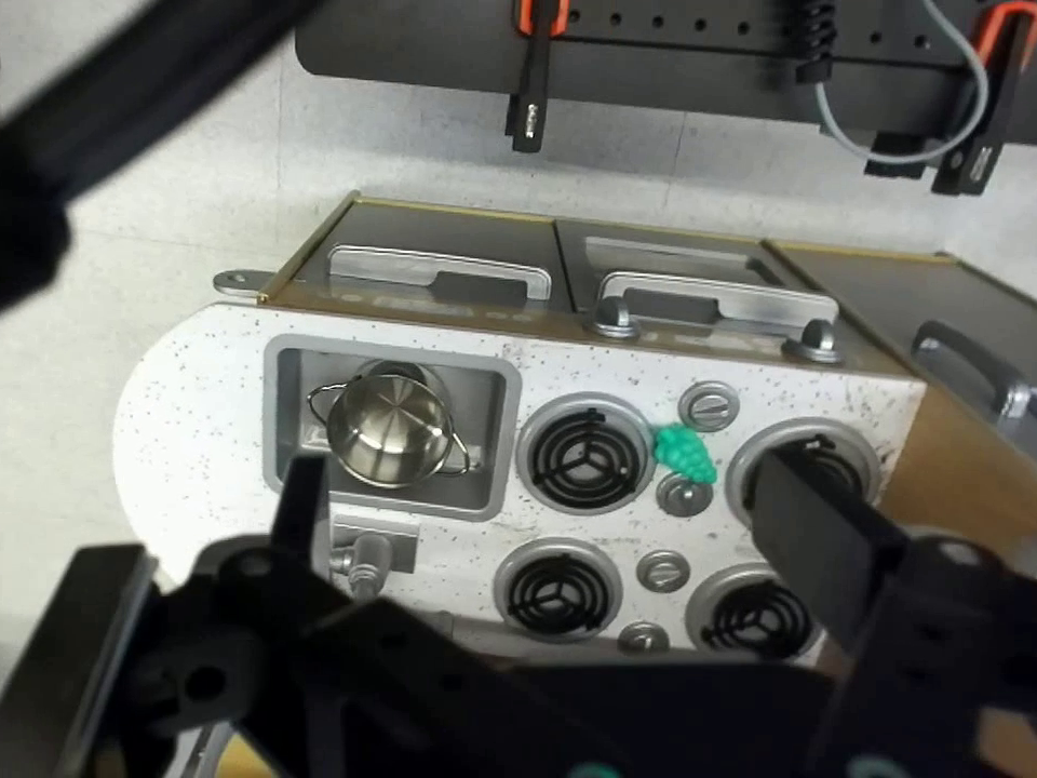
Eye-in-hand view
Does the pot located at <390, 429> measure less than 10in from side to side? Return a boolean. True
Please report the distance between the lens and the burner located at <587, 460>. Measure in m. 0.781
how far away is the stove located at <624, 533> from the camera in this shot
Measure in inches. 32.2
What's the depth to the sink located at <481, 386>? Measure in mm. 803
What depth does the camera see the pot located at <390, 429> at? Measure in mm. 837
